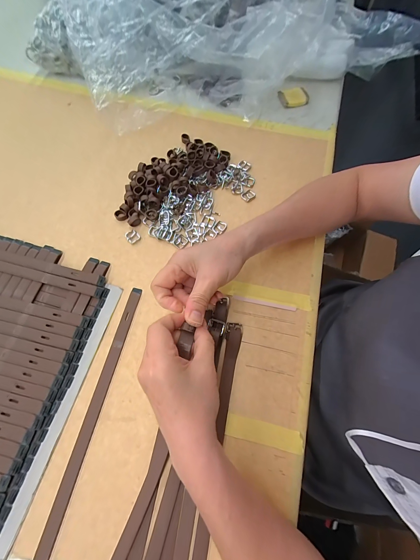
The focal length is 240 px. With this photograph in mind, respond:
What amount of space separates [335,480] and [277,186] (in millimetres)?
494

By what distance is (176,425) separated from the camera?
0.216 m

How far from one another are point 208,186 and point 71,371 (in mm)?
354

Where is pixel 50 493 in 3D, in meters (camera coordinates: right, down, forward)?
(-0.182, 0.243, 0.278)

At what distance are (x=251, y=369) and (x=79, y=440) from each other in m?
0.229

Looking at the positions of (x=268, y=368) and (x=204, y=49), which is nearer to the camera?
(x=268, y=368)

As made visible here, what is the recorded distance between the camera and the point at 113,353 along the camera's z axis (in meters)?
0.333

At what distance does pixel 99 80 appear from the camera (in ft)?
1.350

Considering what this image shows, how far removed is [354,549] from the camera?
61.7cm

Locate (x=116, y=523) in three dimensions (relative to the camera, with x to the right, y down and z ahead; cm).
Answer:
(-10.3, 26.9, 27.0)

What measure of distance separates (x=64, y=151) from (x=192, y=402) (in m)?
0.489

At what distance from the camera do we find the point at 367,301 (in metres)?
0.296

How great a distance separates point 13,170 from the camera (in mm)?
434

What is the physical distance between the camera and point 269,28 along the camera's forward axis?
40.6 centimetres

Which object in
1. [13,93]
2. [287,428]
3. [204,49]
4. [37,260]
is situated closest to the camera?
[287,428]

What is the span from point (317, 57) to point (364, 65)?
0.364 ft

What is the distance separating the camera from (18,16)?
98.5 cm

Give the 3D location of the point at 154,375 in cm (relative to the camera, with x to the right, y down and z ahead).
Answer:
(-4.9, 8.4, 21.5)

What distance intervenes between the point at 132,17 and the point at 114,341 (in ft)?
1.803

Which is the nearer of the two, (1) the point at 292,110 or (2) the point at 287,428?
(2) the point at 287,428

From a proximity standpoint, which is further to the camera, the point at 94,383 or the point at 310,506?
the point at 310,506

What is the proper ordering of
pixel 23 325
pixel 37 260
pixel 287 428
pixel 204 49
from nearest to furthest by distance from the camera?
1. pixel 287 428
2. pixel 23 325
3. pixel 37 260
4. pixel 204 49

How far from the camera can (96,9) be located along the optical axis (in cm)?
43.7
